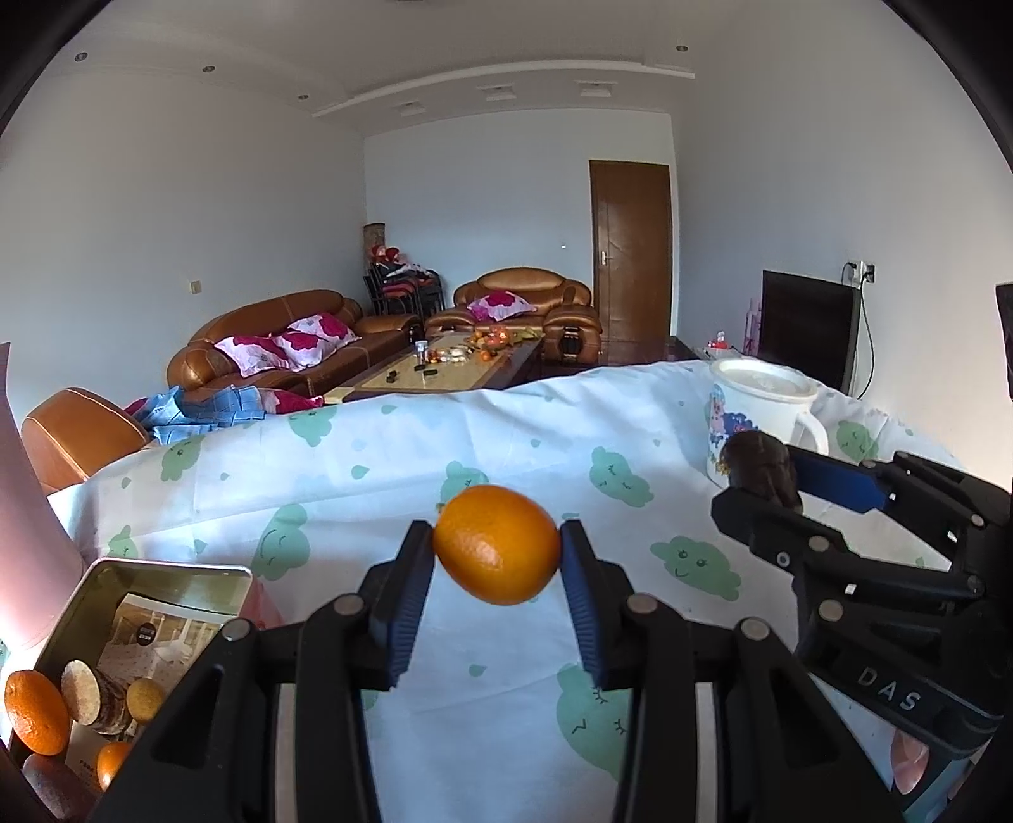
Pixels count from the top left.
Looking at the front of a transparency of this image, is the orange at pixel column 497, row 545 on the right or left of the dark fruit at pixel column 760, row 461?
Left
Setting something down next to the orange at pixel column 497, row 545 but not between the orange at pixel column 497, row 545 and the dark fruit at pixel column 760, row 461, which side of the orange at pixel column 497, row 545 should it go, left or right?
Left
